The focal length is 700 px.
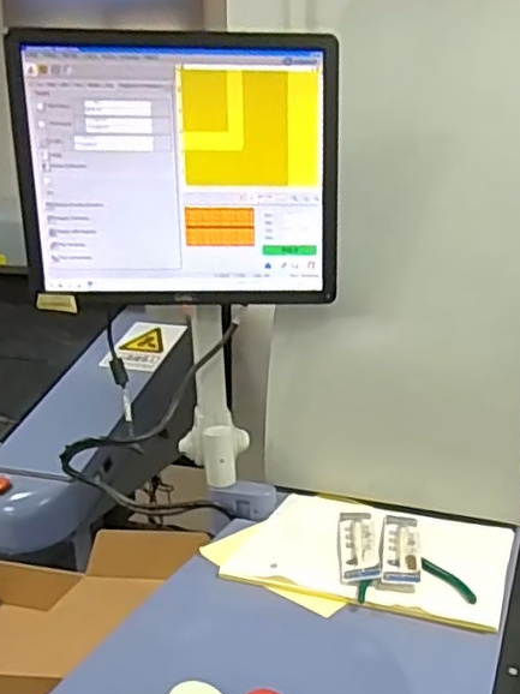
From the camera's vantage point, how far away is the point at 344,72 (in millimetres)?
1005

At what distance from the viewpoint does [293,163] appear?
2.887ft

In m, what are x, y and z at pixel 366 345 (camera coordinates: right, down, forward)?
(0.154, -0.002, 1.007)

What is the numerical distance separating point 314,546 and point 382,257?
40.9cm

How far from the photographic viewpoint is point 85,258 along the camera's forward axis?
2.977ft

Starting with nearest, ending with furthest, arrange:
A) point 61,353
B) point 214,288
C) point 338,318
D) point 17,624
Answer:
1. point 214,288
2. point 338,318
3. point 17,624
4. point 61,353

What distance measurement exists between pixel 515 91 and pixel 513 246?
0.669ft

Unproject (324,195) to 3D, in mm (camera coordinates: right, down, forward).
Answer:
(82, -185, 886)

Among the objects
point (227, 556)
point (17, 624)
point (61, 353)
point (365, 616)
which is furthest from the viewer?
point (61, 353)

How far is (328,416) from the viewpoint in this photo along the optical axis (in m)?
1.031

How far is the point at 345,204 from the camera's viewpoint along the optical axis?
0.991 meters

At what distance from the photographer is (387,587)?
745mm

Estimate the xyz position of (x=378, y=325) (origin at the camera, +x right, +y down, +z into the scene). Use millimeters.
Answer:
(170, -29, 998)

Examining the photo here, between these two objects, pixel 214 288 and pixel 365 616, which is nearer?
pixel 365 616

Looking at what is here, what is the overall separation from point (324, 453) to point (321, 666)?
40.9 centimetres

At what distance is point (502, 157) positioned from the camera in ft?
3.019

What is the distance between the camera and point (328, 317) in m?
1.019

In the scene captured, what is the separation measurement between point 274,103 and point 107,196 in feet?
0.755

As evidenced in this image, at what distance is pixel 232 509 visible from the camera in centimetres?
96.3

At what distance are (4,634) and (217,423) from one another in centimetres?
59.5

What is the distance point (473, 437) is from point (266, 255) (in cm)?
37.4

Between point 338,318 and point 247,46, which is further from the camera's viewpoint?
point 338,318

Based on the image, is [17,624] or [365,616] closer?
[365,616]
